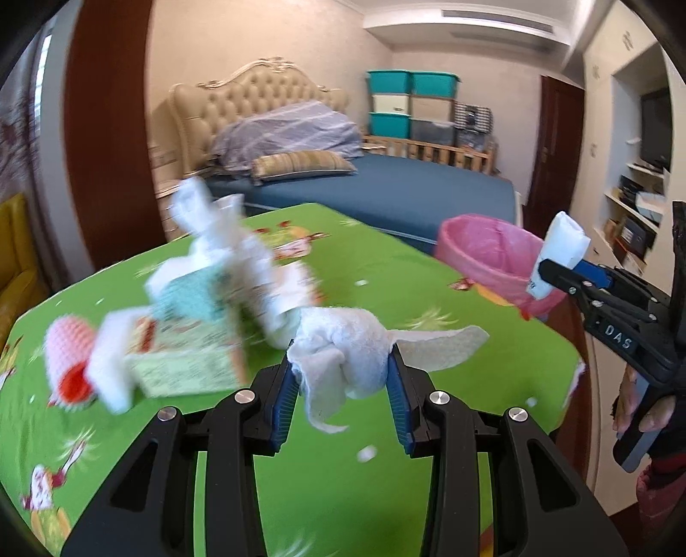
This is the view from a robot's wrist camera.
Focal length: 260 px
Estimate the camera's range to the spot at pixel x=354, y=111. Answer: 2925 mm
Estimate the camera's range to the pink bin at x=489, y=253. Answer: 508 mm
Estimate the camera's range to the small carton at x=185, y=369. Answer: 169 mm
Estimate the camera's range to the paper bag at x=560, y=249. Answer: 156 mm
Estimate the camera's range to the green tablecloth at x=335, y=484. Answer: 138 mm
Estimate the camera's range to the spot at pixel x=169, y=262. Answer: 238 mm
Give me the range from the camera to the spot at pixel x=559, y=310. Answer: 1371 mm
